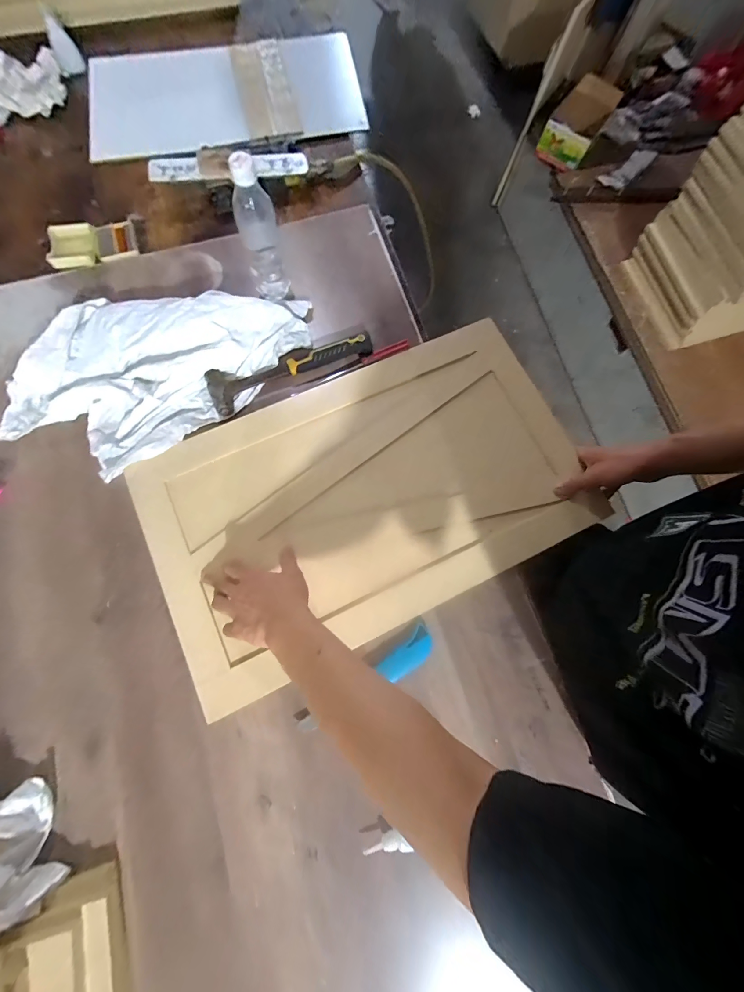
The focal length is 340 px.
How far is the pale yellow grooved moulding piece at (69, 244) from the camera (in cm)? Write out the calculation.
Opposite edges: (46, 256), (98, 256)
Real size ≈ 9.3 cm
Size in pixels = 98 − 46 = 52 px
Depth = focal length × real size ÷ size in pixels = 340 × 9.3 ÷ 52 = 60.8 cm
